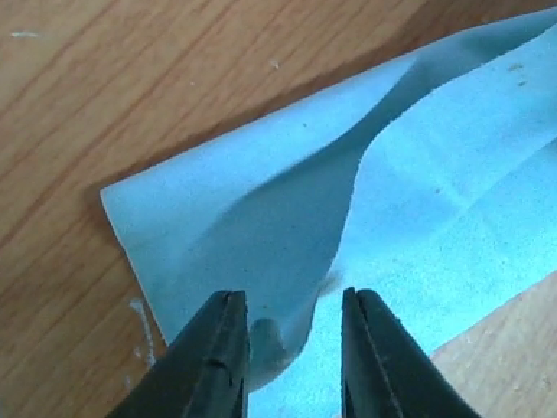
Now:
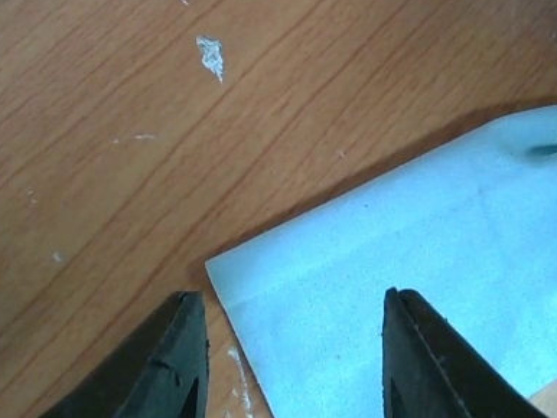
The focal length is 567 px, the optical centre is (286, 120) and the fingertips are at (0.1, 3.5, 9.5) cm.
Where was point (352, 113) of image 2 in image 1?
[290, 16]
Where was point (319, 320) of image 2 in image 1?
[242, 262]
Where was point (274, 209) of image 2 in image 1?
[191, 130]
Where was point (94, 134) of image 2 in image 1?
out of view
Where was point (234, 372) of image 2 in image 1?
[136, 328]
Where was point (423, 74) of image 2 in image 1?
out of view
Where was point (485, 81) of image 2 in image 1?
out of view
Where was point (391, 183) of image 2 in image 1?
[335, 99]
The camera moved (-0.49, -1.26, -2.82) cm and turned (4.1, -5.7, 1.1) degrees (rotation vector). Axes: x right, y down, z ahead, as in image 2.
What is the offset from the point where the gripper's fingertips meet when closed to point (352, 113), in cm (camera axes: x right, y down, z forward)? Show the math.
In image 1: (290, 16)
Lens distortion: small
With the camera's turn undone = (290, 16) rotated by (-4.1, 5.7, -1.1) degrees = (345, 56)
Disparity in y = 56 - 113 = -57 px
Pixels from centre = 56 - 120 = -64 px
Depth = (focal length × move down - pixels from centre × move ahead) / disparity = (567 × (-1.26) - (-64) × (-2.82)) / (-57) = (-714.42 - 180.48) / (-57) = -894.9 / (-57) = 15.7 cm
Right of the camera = (x - centre x) × depth / focal length = (352 - 286) × 15.7 / 567 = 1.8 cm
Down from the camera = (y - centre y) × depth / focal length = (113 - 120) × 15.7 / 567 = -0.2 cm
Offset = (right, down, depth) - fingertips = (1.8, -0.2, 15.7) - (0.1, 3.5, 9.5) = (1.7, -3.7, 6.2) cm
Between the fingers? no
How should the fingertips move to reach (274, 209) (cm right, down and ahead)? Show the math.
In image 1: (191, 130)
Lens distortion: small
With the camera's turn undone = (191, 130) rotated by (-4.1, 5.7, -1.1) degrees = (249, 172)
Disparity in y = 172 - 209 = -37 px
Pixels from centre = 172 - 120 = 52 px
Depth = (focal length × move down - pixels from centre × move ahead) / disparity = (567 × (-1.26) - 52 × (-2.82)) / (-37) = (-714.42 - (-146.64)) / (-37) = -567.78 / (-37) = 15.3 cm
Right of the camera = (x - centre x) × depth / focal length = (274 - 286) × 15.3 / 567 = -0.3 cm
Down from the camera = (y - centre y) × depth / focal length = (209 - 120) × 15.3 / 567 = 2.4 cm
Offset = (right, down, depth) - fingertips = (-0.3, 2.4, 15.3) - (0.1, 3.5, 9.5) = (-0.4, -1.1, 5.8) cm
Between the fingers? no
